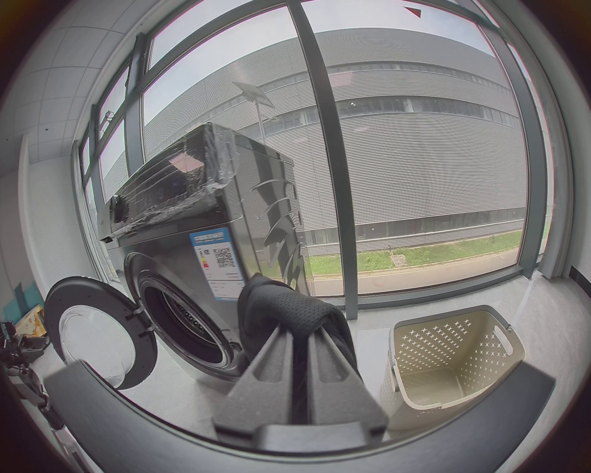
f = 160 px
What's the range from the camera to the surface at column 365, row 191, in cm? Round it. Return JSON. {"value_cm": 70}
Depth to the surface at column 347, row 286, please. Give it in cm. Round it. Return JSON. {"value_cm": 76}
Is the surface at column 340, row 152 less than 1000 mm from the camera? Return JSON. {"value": true}
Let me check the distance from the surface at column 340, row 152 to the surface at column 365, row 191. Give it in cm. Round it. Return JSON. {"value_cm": 23}
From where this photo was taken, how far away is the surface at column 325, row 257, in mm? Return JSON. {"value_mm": 863}
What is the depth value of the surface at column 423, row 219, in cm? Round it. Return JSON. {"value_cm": 68}
